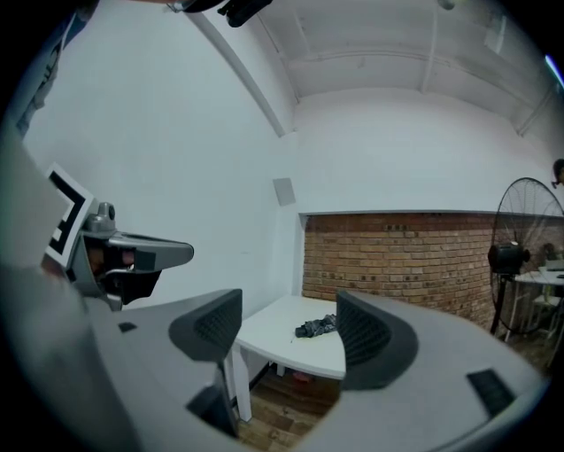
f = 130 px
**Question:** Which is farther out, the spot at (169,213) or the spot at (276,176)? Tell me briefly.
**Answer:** The spot at (276,176) is more distant.

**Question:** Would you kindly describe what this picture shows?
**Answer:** A wide-angle view past a pair of gripper jaws shows a white table with a dark, crumpled-looking item on it, in a room with white walls, a brick section and a large fan.

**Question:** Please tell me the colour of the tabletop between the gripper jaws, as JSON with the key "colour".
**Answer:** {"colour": "white"}

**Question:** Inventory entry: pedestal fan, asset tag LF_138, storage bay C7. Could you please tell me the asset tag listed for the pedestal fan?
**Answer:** The asset tag listed for the pedestal fan is LF_138.

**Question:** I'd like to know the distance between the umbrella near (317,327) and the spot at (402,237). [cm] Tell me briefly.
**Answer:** approx 98.2 cm

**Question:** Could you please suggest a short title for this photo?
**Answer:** Gripper facing a white table

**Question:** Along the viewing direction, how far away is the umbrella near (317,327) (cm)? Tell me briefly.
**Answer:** I'd estimate 44.3 cm.

